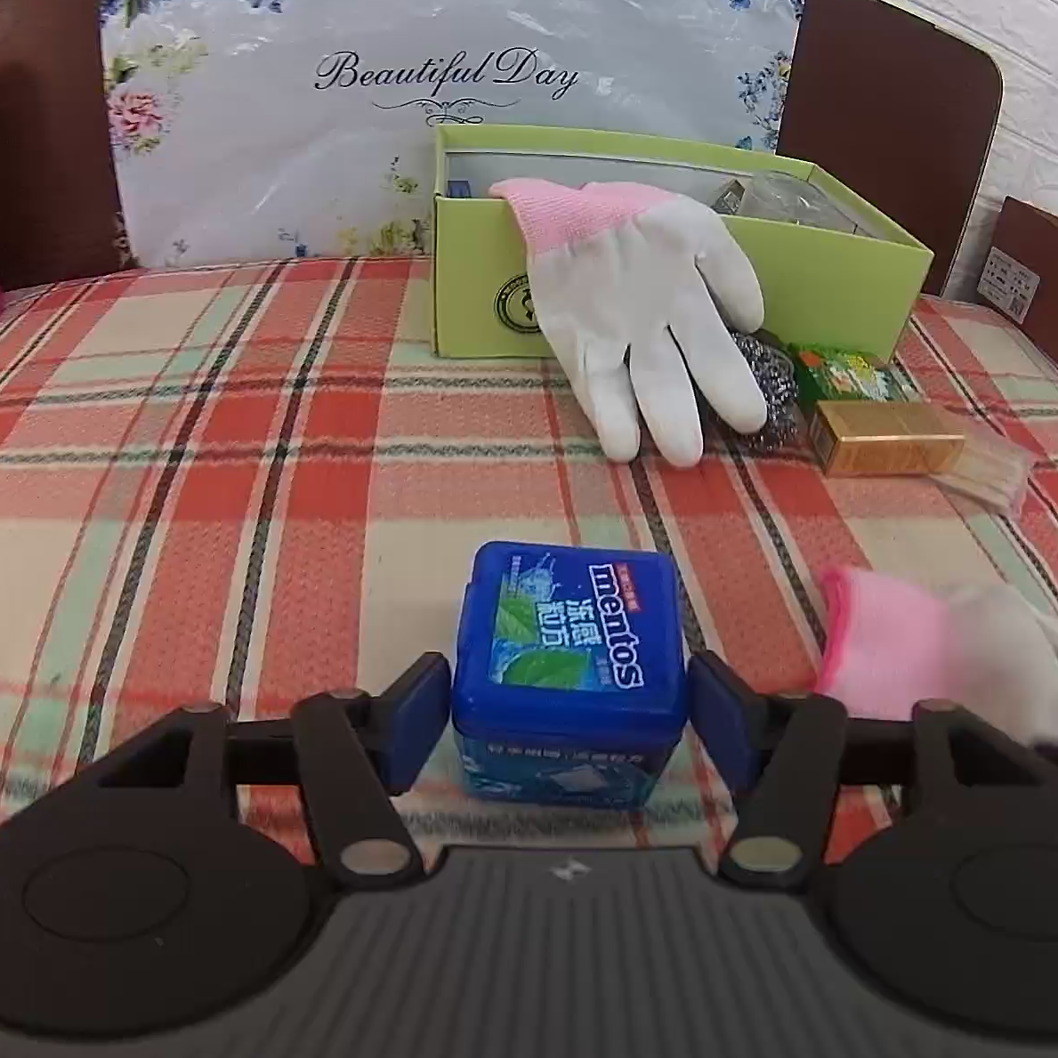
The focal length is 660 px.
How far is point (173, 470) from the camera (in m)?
0.248
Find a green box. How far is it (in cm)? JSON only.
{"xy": [833, 288], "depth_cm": 32.7}
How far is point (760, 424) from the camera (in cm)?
27.7
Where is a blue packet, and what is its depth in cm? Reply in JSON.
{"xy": [570, 678], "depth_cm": 13.1}
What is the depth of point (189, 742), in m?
0.078
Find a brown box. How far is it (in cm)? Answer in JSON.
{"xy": [862, 437], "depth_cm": 28.8}
